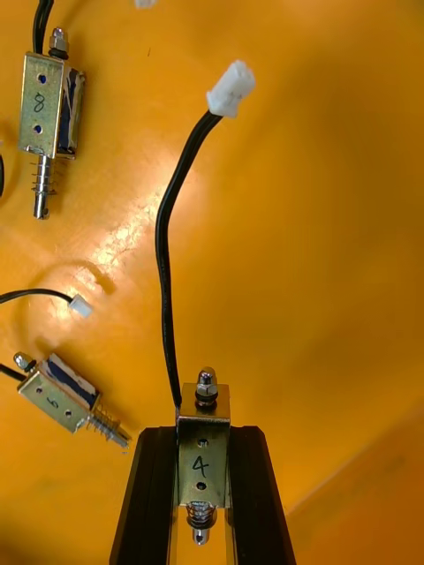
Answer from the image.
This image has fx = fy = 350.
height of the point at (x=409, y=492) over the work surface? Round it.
It's 1 in up.
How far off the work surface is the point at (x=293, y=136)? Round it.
It's 0 in up.
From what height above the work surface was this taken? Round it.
The camera is at 5 in.
